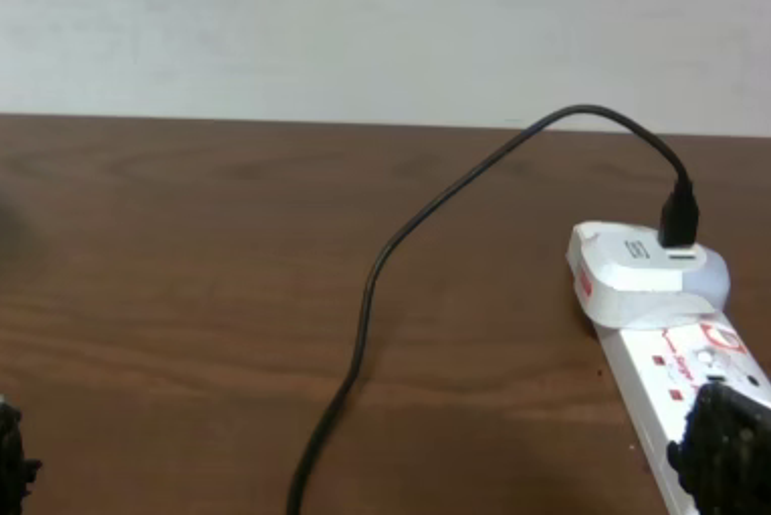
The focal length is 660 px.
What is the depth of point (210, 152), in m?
0.558
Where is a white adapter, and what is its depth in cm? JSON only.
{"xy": [650, 287], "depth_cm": 31.6}
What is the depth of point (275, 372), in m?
0.337
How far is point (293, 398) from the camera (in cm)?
32.2
